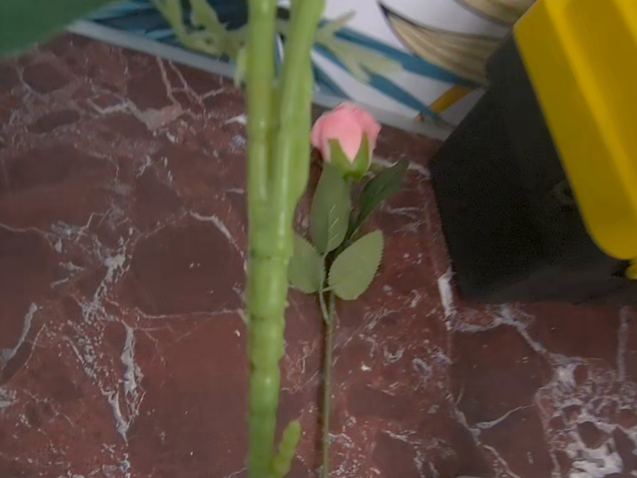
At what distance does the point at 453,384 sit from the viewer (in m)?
0.339

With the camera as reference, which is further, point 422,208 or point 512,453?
point 422,208

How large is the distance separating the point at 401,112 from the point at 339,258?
0.715 ft

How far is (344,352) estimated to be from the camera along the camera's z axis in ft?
1.036

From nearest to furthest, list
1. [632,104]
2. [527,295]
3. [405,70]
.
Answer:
1. [632,104]
2. [527,295]
3. [405,70]

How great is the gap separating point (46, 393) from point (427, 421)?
0.270 meters

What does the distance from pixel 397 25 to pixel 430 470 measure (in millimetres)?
348

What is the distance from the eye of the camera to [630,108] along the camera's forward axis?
25.8 cm

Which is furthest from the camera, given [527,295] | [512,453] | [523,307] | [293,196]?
[523,307]

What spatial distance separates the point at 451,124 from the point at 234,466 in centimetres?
39.6

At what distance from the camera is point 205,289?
0.296m

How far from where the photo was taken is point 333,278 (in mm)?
318

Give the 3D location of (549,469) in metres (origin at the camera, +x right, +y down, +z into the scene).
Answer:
(0.175, 0.169, 0.337)

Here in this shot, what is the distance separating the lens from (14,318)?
0.240 meters

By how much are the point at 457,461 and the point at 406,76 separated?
0.329 metres

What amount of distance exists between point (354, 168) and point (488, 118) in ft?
0.348

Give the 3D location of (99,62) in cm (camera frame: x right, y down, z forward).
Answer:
(-19.6, -14.6, 34.7)

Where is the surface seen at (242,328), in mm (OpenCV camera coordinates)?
(-58, 63, 294)

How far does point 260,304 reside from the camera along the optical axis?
62 millimetres

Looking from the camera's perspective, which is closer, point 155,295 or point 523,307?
point 155,295

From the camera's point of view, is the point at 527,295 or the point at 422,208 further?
the point at 422,208

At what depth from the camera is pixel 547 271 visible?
301 mm

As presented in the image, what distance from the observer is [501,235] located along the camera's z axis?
1.078ft
